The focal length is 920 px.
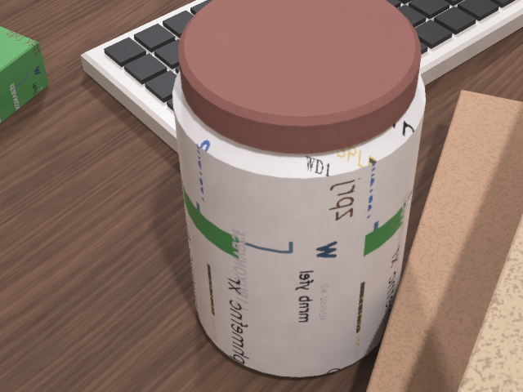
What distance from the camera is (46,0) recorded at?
1.794 ft

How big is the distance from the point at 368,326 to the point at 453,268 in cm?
4.0

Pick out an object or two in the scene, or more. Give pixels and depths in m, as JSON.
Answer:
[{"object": "jar", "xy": [297, 175], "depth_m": 0.276}]

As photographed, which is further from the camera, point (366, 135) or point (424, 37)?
point (424, 37)

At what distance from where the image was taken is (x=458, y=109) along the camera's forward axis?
0.416 m

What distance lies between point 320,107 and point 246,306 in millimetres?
93

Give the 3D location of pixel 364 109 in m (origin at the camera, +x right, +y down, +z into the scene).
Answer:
(0.030, -0.025, 0.268)

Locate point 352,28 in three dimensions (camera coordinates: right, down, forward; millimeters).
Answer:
(29, -54, 295)

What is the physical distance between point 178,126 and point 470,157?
0.498 ft

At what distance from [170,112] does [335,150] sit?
0.190 meters

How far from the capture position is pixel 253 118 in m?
0.267

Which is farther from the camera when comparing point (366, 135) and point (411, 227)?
point (411, 227)

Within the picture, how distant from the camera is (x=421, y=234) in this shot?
363mm

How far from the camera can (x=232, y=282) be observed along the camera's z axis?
324 millimetres

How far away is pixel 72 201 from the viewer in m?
0.430

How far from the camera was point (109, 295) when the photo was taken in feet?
1.283

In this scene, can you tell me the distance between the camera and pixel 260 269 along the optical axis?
1.018ft
